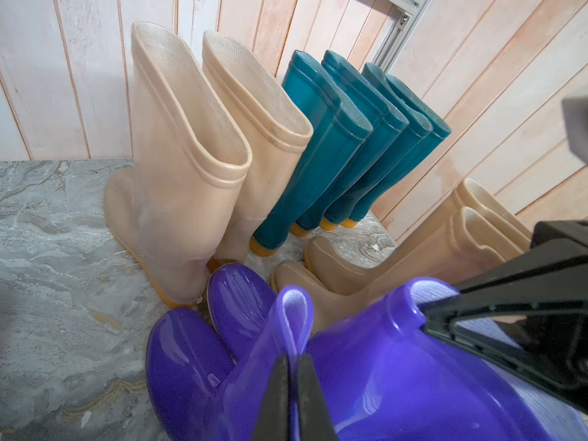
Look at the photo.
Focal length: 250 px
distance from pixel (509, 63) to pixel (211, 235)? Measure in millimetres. approx. 615 millimetres
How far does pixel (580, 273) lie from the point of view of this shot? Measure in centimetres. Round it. approx. 11 centimetres
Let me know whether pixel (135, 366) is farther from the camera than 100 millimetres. yes
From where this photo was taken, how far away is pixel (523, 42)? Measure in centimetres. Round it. approx. 45 centimetres
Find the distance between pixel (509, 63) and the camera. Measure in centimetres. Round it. approx. 47 centimetres
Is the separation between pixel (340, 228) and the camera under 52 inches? yes
